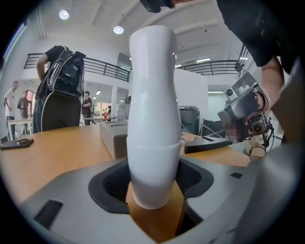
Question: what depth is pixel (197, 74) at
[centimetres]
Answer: 211.2 cm

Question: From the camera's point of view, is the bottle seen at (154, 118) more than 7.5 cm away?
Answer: no

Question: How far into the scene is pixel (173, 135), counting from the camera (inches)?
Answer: 2.4 in

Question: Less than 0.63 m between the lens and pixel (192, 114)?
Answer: no

